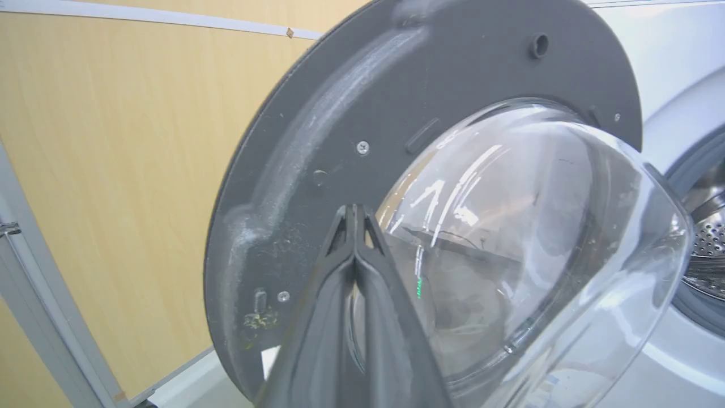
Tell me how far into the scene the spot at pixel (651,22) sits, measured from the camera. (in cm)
28.8 centimetres

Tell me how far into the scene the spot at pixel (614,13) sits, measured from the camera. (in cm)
30.5 centimetres

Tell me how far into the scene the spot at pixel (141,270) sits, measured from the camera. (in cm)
46.5 centimetres

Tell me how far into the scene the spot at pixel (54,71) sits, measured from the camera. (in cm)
32.1 centimetres

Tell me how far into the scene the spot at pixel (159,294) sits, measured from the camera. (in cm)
51.4 centimetres

